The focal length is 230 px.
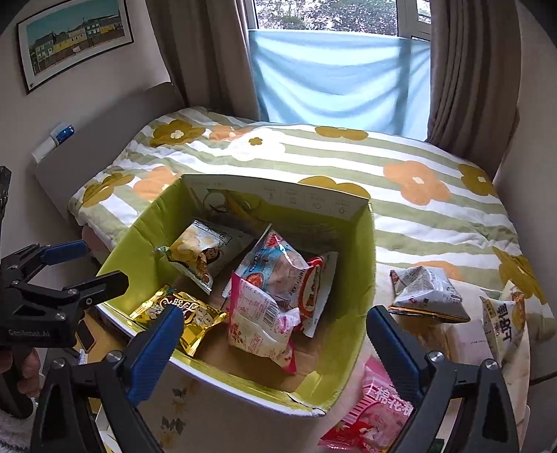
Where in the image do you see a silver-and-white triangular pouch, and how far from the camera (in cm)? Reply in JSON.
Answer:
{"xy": [425, 292], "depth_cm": 23.1}

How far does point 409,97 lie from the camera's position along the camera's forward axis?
3.412 ft

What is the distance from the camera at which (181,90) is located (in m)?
1.26

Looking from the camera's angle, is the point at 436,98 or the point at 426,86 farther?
the point at 426,86

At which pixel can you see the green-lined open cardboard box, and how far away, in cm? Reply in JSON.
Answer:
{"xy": [362, 258], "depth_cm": 23.9}

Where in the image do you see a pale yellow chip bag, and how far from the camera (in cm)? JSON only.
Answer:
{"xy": [198, 251], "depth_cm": 30.5}

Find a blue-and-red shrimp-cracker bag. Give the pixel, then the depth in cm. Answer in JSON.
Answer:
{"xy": [284, 266], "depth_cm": 27.1}

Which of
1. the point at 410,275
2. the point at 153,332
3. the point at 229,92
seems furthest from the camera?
the point at 229,92

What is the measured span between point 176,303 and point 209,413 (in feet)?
0.52

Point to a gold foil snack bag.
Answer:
(187, 318)

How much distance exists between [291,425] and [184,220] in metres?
0.36

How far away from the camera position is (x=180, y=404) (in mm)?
218

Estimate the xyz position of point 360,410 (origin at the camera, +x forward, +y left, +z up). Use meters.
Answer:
(0.168, -0.088, -0.189)

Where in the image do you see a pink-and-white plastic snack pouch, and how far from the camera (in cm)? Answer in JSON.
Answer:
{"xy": [261, 325], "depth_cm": 24.0}

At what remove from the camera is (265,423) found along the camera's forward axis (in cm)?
20.2

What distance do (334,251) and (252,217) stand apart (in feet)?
0.46

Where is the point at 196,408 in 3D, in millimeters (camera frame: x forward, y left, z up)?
(216, 108, -238)

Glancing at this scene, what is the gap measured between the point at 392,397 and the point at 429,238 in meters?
0.57

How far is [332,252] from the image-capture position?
313 mm

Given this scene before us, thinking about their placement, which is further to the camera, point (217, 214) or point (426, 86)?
point (426, 86)

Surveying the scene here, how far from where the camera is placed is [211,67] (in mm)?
1193

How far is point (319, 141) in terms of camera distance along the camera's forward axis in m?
1.00

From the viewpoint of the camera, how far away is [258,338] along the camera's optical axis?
23.5 cm
